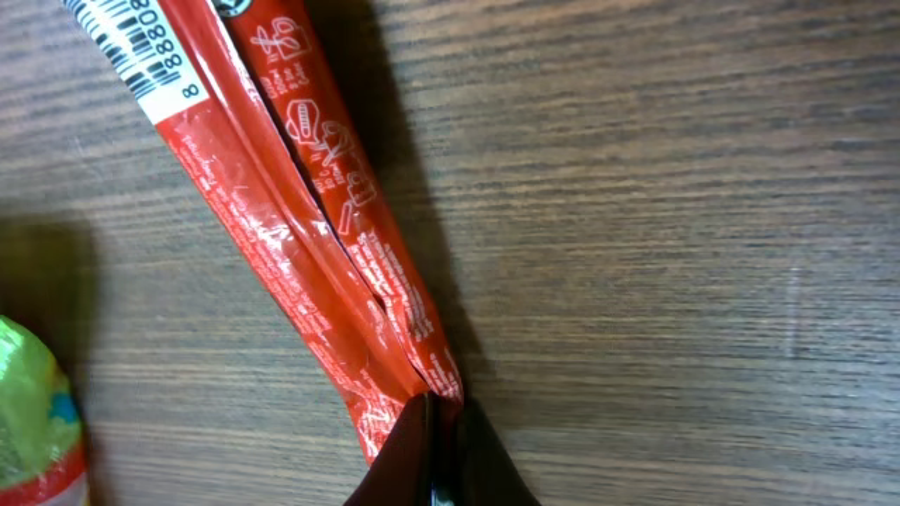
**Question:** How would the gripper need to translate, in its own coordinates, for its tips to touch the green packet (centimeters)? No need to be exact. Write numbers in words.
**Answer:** eleven centimetres to the left, three centimetres down, two centimetres forward

